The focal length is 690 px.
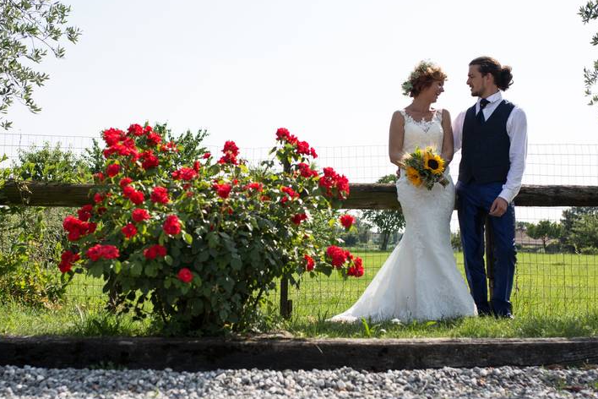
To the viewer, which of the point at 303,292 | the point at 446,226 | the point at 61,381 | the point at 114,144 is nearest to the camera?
the point at 61,381

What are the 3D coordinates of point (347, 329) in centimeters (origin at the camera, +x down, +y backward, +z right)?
(91, -488, 34)

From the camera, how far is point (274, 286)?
453 cm

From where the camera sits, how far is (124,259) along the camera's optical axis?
4303 mm

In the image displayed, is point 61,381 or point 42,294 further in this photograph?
point 42,294

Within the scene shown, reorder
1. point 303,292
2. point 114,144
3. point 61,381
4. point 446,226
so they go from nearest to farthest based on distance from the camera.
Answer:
point 61,381
point 114,144
point 446,226
point 303,292

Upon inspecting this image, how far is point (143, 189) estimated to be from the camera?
4293 millimetres

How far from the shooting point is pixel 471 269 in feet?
19.4

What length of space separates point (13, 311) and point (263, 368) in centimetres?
264

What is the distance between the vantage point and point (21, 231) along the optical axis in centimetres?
640

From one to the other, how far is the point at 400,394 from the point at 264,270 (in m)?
1.17

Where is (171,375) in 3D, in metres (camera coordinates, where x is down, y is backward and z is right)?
(0.98, -3.82, -0.71)

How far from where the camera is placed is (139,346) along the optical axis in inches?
162

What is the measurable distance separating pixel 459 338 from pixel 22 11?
4268 millimetres

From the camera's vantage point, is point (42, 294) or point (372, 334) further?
point (42, 294)

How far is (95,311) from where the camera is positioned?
17.6 ft

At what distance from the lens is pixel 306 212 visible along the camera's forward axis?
14.5 ft

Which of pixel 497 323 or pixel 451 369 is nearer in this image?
pixel 451 369

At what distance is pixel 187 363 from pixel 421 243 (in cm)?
264

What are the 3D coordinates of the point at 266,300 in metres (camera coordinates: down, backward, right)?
(0.67, -4.59, -0.22)

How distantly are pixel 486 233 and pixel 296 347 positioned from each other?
8.90 ft

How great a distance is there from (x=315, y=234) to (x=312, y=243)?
0.13m

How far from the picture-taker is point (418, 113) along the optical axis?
241 inches
